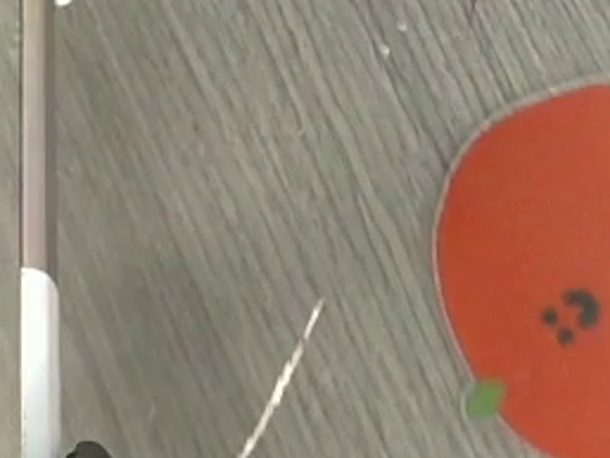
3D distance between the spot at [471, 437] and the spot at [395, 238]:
4.6cm.
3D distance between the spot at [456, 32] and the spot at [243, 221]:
6.4cm.
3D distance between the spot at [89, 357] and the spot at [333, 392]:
5.4cm.
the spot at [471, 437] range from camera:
23.6cm.
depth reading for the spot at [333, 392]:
23.4cm.
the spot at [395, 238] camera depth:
24.2cm.
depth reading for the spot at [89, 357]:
22.8cm.
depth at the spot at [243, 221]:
23.8cm.
